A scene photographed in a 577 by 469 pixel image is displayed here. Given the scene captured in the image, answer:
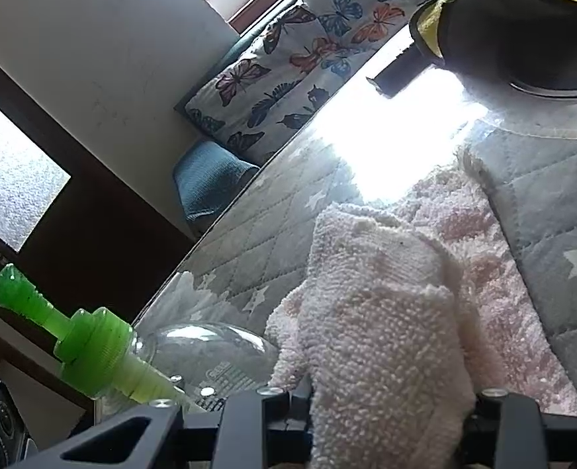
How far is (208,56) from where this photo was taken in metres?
1.978

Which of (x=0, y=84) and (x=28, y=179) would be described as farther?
(x=28, y=179)

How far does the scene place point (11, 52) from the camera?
1724 mm

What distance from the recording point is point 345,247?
127 millimetres

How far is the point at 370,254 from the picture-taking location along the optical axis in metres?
0.119

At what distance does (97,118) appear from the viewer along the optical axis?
1914 millimetres

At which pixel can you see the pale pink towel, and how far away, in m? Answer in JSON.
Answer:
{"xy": [384, 350], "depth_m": 0.096}

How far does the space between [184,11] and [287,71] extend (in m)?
0.550

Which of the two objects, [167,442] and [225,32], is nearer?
[167,442]

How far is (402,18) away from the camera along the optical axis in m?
1.738

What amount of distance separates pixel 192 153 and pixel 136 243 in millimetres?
659

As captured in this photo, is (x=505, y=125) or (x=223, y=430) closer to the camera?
(x=223, y=430)

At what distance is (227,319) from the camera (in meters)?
0.412

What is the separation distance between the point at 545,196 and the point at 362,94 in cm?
33.4

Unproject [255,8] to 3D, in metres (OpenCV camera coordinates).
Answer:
(-0.187, -1.043, 2.121)

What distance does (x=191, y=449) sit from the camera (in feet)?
0.290

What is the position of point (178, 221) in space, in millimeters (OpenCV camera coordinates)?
(-482, -56, 2114)

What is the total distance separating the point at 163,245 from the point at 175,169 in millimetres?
543
